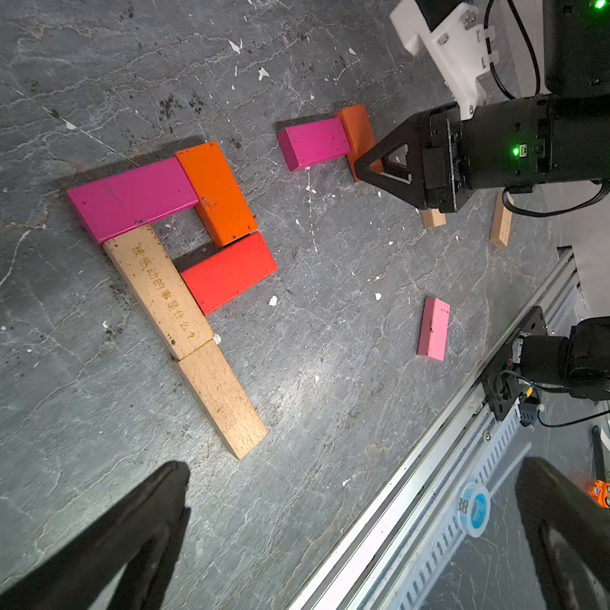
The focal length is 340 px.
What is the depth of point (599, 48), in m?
0.173
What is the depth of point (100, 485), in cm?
18.7
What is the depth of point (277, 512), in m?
0.252
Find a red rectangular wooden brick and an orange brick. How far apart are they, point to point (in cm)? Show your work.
Red rectangular wooden brick: at (221, 276), depth ≈ 22.0 cm
Orange brick: at (225, 214), depth ≈ 22.4 cm
Offset in the image plane ≈ 3.8 cm
Depth offset = 22.4 - 22.0 = 0.4 cm
Straight-line distance = √(offset in the image plane² + depth offset²) = √(3.8² + 0.4²) = 3.8 cm
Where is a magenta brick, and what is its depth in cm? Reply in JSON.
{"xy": [123, 202], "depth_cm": 18.8}
